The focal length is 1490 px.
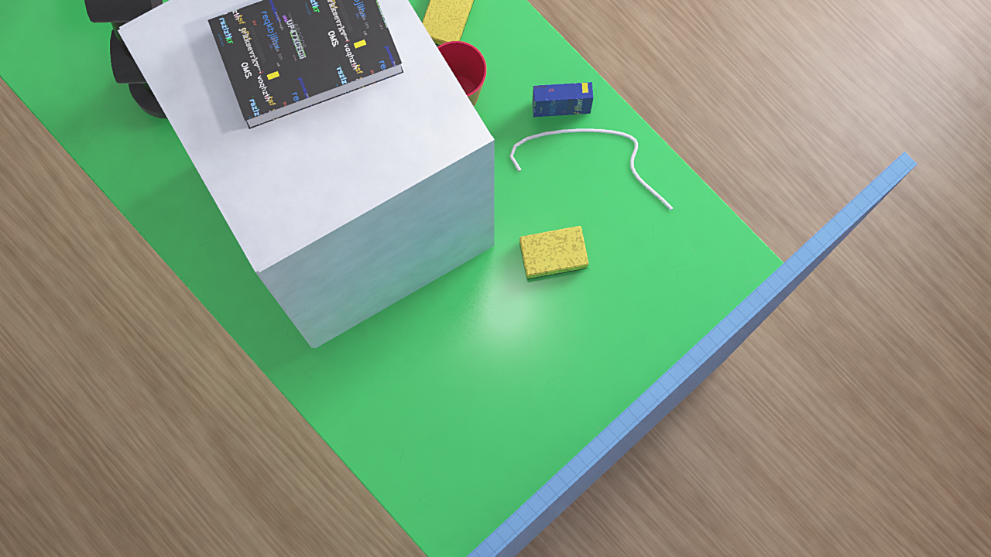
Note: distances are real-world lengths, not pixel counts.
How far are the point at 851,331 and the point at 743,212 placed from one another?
0.331 m

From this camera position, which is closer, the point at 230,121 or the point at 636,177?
the point at 230,121

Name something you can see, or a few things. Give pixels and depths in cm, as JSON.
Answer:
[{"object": "box", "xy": [562, 99], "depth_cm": 222.3}]

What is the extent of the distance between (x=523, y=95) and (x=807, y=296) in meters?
1.039

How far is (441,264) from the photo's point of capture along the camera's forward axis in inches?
85.45

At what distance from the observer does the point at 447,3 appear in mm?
2305

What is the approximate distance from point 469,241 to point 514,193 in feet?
0.549

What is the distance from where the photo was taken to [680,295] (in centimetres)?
223.7

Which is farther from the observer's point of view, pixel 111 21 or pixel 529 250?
pixel 529 250

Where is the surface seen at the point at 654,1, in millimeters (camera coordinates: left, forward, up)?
(-344, 3222, 600)

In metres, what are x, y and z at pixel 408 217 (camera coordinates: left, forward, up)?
(0.107, 1.835, 0.075)

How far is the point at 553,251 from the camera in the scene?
222.0 cm

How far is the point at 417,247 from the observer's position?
199.7 cm

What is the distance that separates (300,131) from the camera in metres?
1.732

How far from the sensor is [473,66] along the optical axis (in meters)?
2.254

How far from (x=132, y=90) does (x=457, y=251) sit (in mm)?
568

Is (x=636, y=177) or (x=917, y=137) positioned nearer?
(x=636, y=177)

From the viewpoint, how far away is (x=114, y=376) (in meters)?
3.052
